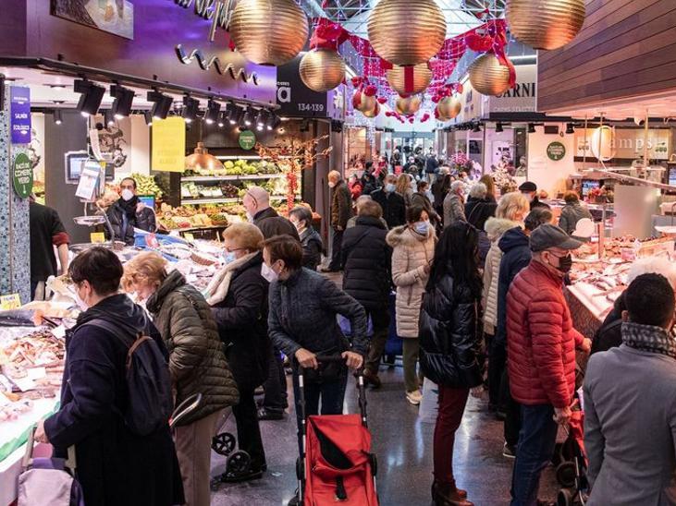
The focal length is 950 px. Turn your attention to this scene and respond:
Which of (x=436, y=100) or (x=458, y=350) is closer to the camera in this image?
(x=458, y=350)

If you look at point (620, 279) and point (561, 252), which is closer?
point (561, 252)

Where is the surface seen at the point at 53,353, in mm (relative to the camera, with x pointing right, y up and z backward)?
(-1642, -578, -5496)

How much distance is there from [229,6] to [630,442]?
851 centimetres

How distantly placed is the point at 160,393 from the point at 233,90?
8.06 m

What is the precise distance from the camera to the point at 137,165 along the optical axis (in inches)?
595

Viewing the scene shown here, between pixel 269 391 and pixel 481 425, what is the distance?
5.50 feet

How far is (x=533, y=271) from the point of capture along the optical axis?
193 inches

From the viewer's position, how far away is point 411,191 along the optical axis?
14513mm

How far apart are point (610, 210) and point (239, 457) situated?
9.04 m

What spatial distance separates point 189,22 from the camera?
32.1 ft

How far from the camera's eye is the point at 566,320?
4.93 meters

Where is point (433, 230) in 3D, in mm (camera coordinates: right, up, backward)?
(795, 189, -7955)

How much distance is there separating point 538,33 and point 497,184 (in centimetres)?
1304

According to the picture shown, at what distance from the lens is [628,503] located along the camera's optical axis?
3414 millimetres

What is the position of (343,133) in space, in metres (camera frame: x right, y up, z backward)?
(0.15, 3.34, -26.55)

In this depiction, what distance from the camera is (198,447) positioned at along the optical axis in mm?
5096

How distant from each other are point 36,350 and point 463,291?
249 cm

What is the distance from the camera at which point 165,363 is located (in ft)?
13.4

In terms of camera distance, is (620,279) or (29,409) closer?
(29,409)

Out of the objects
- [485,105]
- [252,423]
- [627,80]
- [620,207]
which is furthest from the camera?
[485,105]

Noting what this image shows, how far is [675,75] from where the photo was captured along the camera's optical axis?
6.17 m

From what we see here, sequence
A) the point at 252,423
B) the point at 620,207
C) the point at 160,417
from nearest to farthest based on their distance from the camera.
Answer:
the point at 160,417 < the point at 252,423 < the point at 620,207
